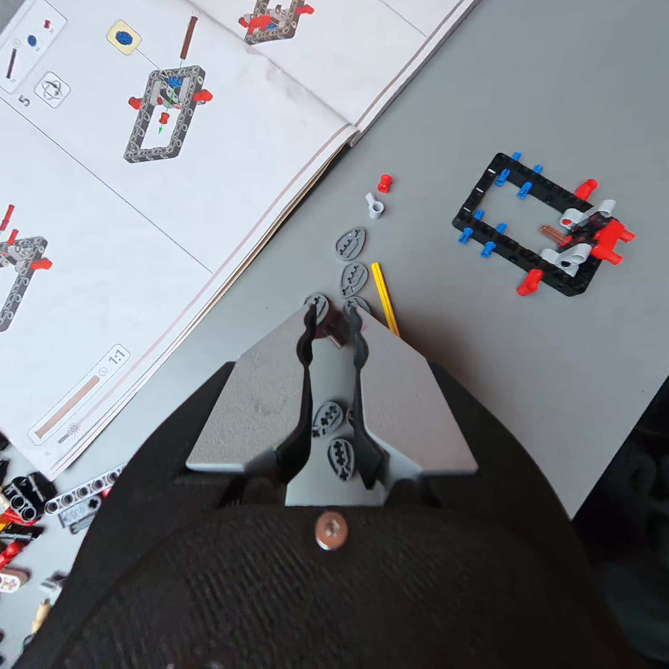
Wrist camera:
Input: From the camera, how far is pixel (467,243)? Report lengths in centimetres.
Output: About 17.9 centimetres
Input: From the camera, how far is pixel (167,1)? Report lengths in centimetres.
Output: About 17.1 centimetres
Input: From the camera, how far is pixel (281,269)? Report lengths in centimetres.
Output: About 17.2 centimetres
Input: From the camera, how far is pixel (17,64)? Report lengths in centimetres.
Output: About 16.6 centimetres
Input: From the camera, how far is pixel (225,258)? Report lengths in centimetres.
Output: About 16.6 centimetres
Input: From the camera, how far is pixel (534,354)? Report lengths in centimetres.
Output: About 17.2 centimetres
